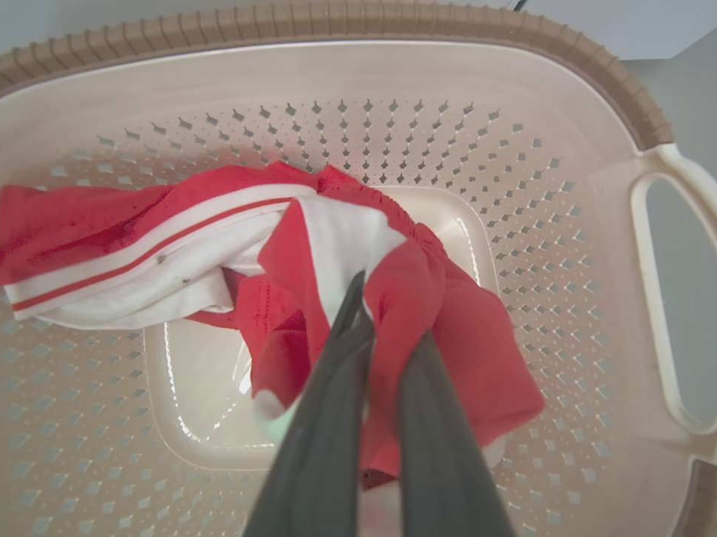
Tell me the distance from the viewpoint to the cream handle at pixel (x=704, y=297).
267 mm
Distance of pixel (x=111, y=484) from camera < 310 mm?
yes
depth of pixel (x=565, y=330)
184 mm
